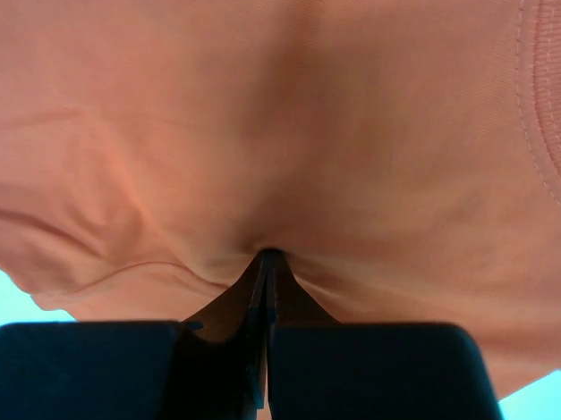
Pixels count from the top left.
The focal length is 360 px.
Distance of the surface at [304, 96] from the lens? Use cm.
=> 10.8 centimeters from the camera.
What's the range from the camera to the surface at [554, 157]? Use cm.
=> It's about 9.8 centimeters away.
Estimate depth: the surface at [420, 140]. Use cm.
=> The depth is 10.6 centimeters.
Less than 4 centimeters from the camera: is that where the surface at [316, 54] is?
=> no
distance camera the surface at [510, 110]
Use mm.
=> The camera is 96 millimeters from the surface at [510, 110].
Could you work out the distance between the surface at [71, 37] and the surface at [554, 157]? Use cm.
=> It comes to 15.5 centimeters.
